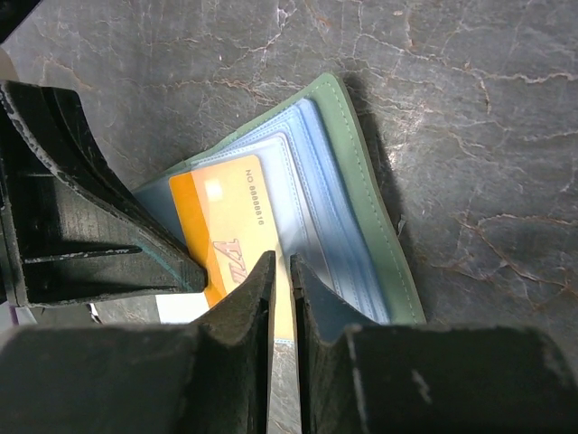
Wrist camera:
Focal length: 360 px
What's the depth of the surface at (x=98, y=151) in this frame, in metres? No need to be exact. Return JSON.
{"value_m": 0.19}

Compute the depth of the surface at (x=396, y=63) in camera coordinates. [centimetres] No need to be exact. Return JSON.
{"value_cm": 12}

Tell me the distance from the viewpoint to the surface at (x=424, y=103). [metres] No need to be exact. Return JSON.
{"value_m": 0.12}

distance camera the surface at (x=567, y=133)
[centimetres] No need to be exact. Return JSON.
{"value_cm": 10}

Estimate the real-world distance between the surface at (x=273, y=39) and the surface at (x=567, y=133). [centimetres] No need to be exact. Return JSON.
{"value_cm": 11}

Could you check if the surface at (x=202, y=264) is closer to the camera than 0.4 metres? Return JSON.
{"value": true}

